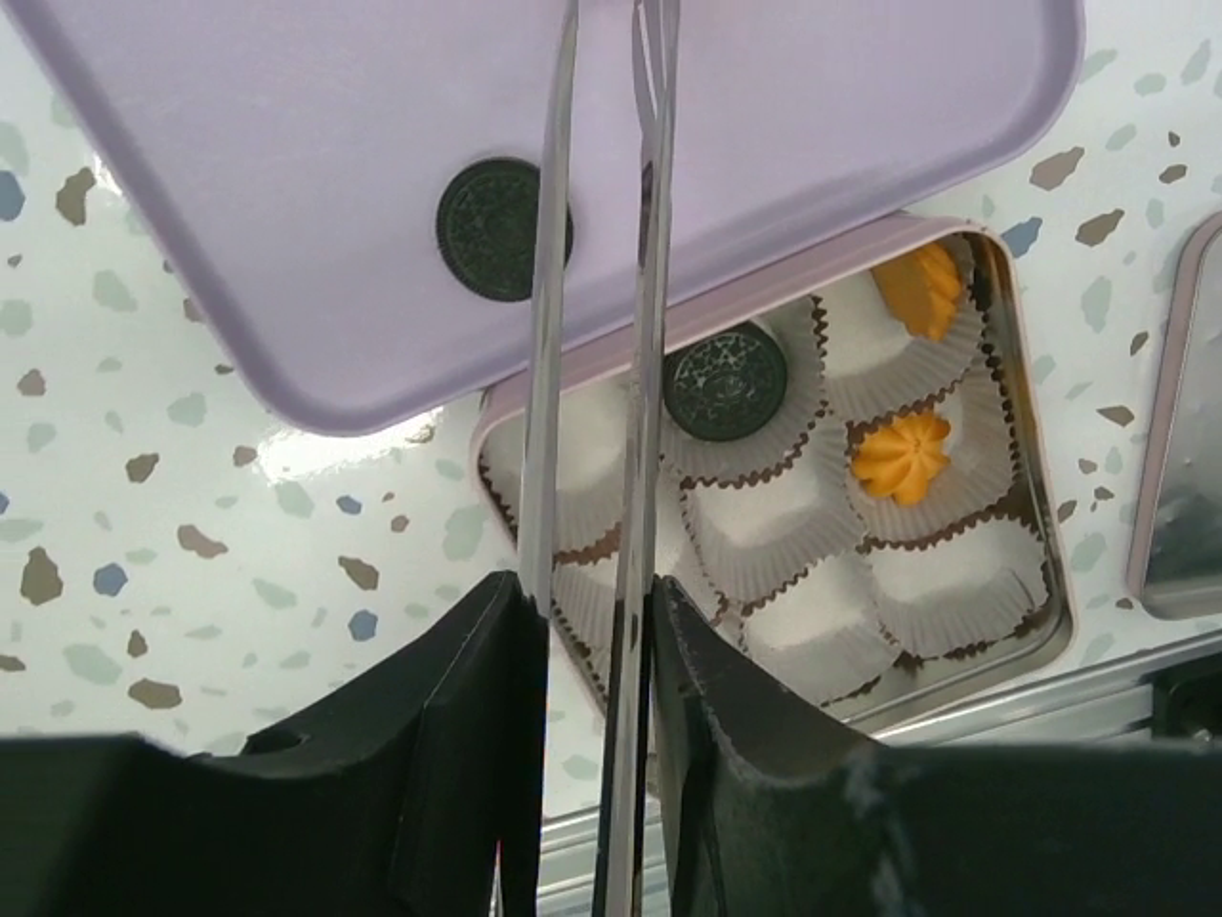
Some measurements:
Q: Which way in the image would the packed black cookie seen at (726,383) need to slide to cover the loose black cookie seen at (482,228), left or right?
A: left
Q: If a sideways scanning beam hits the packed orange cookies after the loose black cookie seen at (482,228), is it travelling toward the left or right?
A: right
